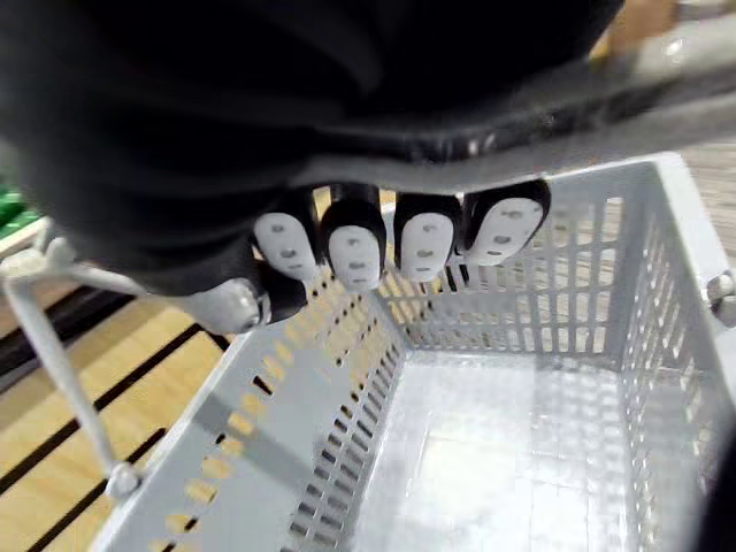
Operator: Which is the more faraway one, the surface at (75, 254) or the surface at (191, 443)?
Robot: the surface at (191, 443)
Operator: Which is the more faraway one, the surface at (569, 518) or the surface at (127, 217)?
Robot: the surface at (569, 518)
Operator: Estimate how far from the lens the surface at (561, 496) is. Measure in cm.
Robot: approximately 26.0 centimeters
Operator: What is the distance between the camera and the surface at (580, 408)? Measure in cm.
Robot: approximately 28.7 centimeters
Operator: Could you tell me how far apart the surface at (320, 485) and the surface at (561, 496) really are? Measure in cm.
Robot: approximately 18.4 centimeters
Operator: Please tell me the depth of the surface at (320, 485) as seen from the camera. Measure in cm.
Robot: approximately 27.8 centimeters
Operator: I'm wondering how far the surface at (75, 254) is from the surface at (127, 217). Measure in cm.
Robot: approximately 10.2 centimeters
